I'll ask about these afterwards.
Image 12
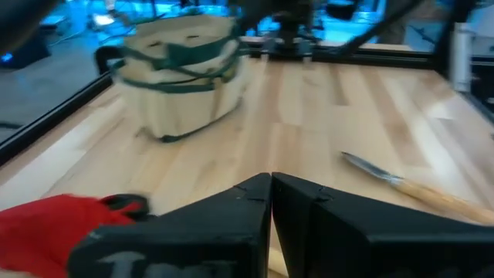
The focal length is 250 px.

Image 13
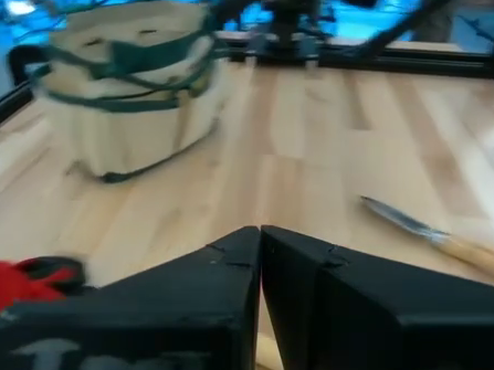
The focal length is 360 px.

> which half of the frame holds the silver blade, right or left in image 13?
right
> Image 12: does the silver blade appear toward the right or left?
right
